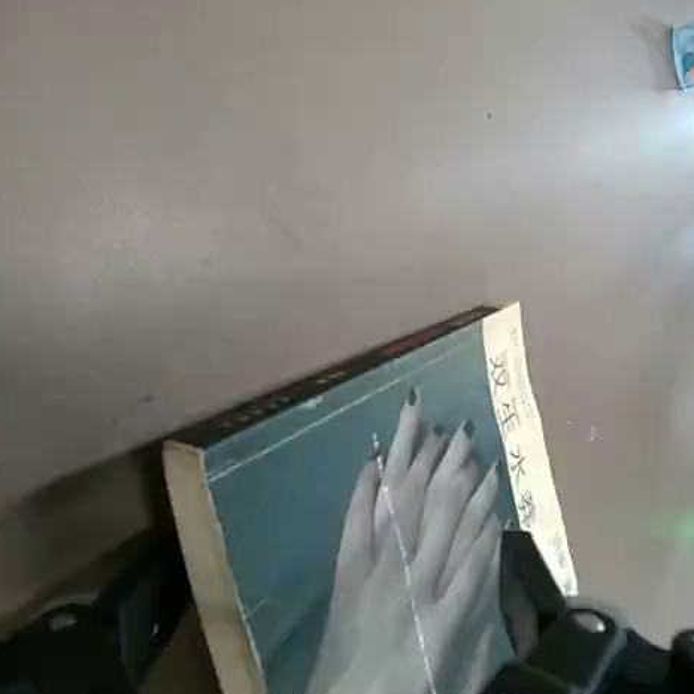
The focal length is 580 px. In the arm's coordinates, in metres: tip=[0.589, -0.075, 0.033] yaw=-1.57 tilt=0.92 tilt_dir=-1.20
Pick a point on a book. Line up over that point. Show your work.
Book: at (344, 503)
Going straight down, the gripper lands at: (336, 540)
Gap right in the image ≈ 0.004 m
Gap up in the image ≈ 0.009 m
Image right, in the arm's axes = (cos(yaw), sin(yaw)) = (cos(-1.57), sin(-1.57)) = (0.001, -1.000)
Image up, in the arm's axes = (-sin(yaw), cos(yaw)) = (1.000, 0.001)
Move = gap right × image right + gap up × image up = 0.004 × (0.001, -1.000) + 0.009 × (1.000, 0.001) = (0.009, -0.004) m
Goal = tip + move = (0.589, -0.075) + (0.009, -0.004) = (0.598, -0.079) m
Length of the move = √(0.009² + (-0.004)²) = 0.010 m
Lined up to begin with (within 0.02 m)? 0.010 < 0.02, so yes
